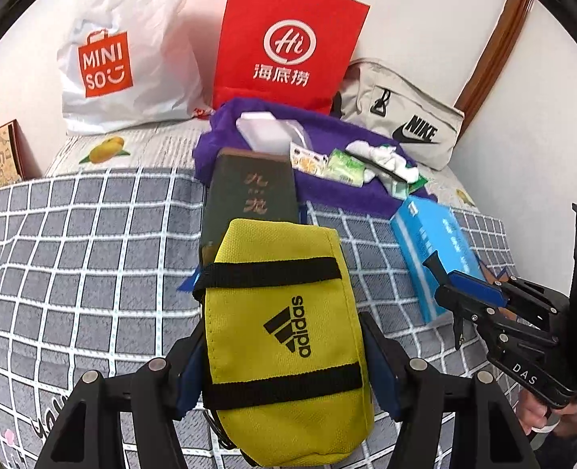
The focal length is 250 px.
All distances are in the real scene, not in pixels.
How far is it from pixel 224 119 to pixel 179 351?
0.33m

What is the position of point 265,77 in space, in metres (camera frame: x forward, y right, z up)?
(0.367, -0.039, 0.275)

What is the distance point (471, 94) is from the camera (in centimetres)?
52.1

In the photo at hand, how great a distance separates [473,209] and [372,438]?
21.97 inches

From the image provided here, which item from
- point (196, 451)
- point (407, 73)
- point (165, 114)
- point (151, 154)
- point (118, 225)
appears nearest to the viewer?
point (196, 451)

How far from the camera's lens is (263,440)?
0.07 metres

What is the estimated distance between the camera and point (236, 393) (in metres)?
0.08

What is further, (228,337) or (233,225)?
(233,225)

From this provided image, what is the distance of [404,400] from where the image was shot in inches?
2.38

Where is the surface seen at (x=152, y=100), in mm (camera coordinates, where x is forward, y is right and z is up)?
(288, -201, 205)

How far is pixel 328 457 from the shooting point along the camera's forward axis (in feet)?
0.23

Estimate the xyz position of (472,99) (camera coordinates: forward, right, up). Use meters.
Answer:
(0.532, 0.579, 0.442)

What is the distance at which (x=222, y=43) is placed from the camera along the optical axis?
0.30 m

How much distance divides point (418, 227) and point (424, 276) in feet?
0.19

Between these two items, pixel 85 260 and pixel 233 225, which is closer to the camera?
pixel 233 225

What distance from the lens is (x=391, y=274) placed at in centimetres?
27.5

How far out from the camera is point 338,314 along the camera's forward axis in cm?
9.9

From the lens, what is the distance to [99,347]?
14.4 centimetres

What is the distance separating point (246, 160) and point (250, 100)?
222mm

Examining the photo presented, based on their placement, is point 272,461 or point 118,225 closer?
point 272,461

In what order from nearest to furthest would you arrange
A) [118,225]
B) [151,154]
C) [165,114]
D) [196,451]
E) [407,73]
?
[196,451], [118,225], [151,154], [165,114], [407,73]

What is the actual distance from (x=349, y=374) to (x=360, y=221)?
0.25 meters

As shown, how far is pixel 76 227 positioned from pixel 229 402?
0.837 ft
